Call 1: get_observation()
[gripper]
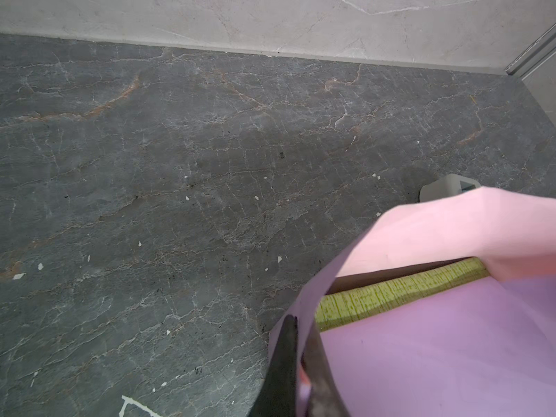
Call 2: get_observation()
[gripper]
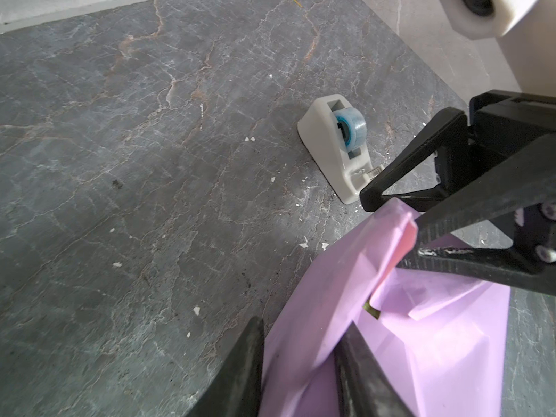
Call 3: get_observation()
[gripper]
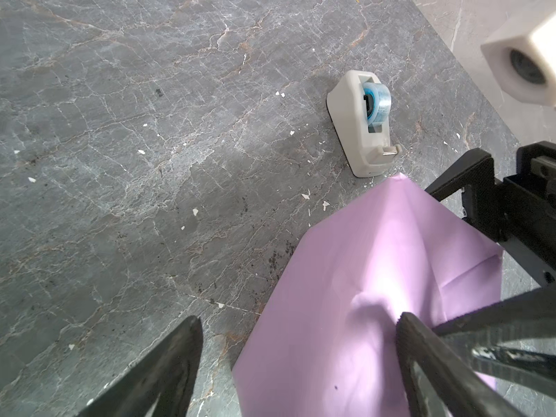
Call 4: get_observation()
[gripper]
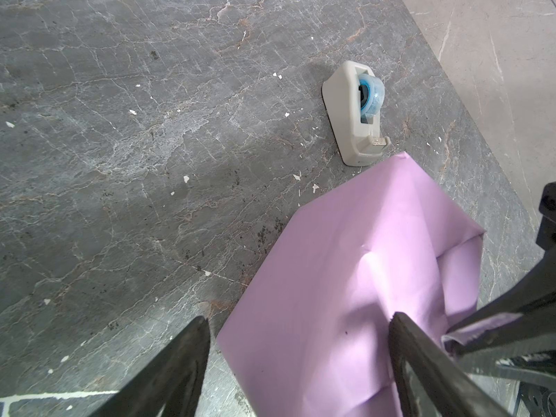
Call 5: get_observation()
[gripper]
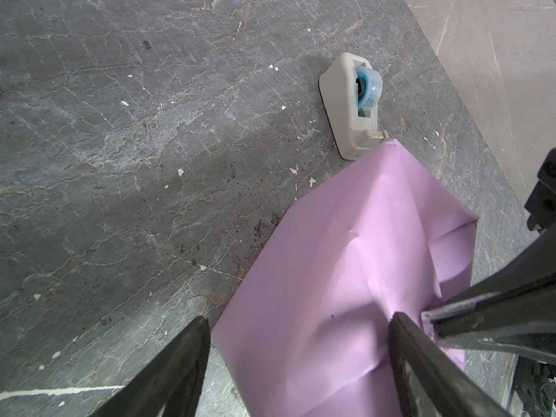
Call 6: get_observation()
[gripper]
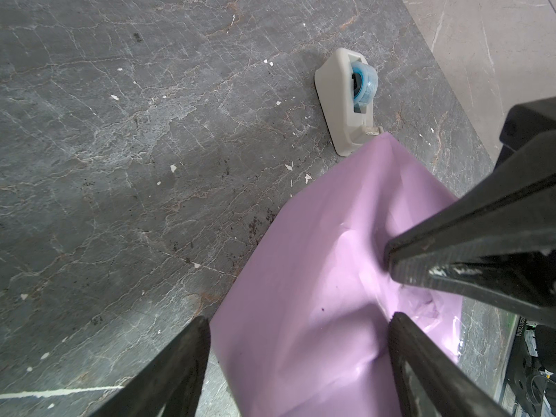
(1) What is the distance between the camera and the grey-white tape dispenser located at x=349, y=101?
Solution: 26.5 centimetres
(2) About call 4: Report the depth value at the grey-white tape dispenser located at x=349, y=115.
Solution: 27.2 centimetres
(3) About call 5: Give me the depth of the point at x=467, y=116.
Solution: 48.1 centimetres
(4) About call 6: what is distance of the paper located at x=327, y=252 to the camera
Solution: 9.5 centimetres
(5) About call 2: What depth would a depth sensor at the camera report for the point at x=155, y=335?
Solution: 18.6 centimetres
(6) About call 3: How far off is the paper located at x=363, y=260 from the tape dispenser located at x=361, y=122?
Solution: 20.5 centimetres
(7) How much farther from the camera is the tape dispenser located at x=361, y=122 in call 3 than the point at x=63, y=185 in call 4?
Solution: 8.3 centimetres
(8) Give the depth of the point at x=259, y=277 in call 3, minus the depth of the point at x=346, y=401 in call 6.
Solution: 13.9 centimetres
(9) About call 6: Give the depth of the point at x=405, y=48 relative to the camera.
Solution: 44.7 centimetres
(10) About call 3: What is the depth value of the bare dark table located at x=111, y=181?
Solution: 20.4 centimetres
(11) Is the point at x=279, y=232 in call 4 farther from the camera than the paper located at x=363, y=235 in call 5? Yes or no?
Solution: yes
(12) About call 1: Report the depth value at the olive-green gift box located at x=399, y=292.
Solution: 11.9 centimetres
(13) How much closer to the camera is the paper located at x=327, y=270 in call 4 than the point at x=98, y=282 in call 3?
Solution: 7.5 centimetres
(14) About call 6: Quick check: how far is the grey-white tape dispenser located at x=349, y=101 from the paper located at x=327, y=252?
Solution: 22.8 centimetres
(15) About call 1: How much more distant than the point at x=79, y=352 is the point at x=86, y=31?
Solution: 11.7 centimetres
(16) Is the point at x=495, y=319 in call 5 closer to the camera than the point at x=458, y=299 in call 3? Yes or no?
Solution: yes
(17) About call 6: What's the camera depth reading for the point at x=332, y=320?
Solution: 8.3 centimetres
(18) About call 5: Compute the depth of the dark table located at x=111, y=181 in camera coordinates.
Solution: 18.6 centimetres
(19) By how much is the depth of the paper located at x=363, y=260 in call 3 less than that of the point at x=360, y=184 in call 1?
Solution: 19.4 centimetres
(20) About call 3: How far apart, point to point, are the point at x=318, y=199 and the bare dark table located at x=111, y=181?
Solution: 19.0 centimetres
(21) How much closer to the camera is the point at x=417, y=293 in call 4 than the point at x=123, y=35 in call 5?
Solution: 11.7 centimetres
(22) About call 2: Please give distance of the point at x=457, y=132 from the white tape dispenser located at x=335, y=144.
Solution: 13.4 centimetres
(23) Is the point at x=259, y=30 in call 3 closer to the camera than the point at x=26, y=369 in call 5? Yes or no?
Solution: no
